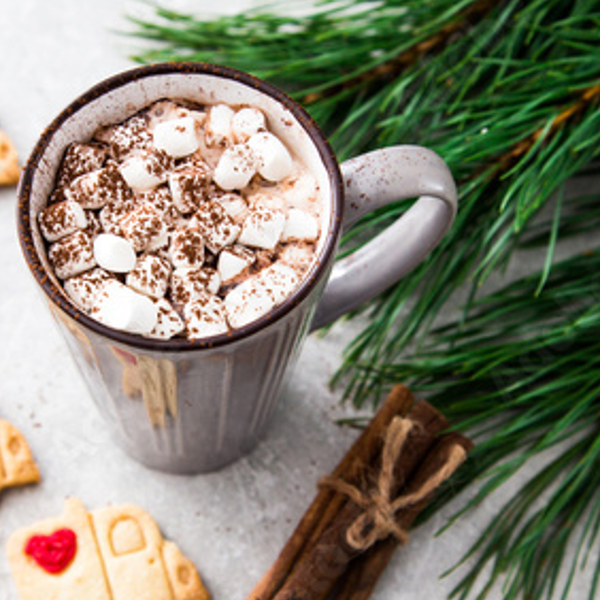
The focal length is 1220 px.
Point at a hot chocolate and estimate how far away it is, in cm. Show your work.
Position in the image: (181, 222)
Endpoints: (45, 239), (318, 203)
Size in the image = √((318 − 45)² + (239 − 203)²) = 275 px
Real size ≈ 7.6 cm
Depth = focal length × real size ÷ size in the image = 1220 × 7.6 ÷ 275 = 33.7 cm
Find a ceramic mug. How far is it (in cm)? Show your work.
Position in the image: (256, 356)
Endpoints: (107, 420), (388, 147)
Size in the image = √((388 − 107)² + (420 − 147)²) = 392 px
Real size ≈ 11.1 cm
Depth = focal length × real size ÷ size in the image = 1220 × 11.1 ÷ 392 = 34.5 cm
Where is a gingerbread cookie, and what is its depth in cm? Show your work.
Position in the image: (98, 577)
Endpoints: (13, 577), (196, 575)
Size in the image = √((196 − 13)² + (577 − 575)²) = 183 px
Real size ≈ 6.2 cm
Depth = focal length × real size ÷ size in the image = 1220 × 6.2 ÷ 183 = 41.3 cm
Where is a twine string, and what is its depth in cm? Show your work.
Position in the image: (384, 492)
Endpoints: (345, 539), (452, 445)
Size in the image = √((452 − 345)² + (539 − 445)²) = 142 px
Real size ≈ 4.6 cm
Depth = focal length × real size ÷ size in the image = 1220 × 4.6 ÷ 142 = 39.5 cm
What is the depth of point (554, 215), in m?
0.446
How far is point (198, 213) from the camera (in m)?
0.336
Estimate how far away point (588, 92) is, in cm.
38.4
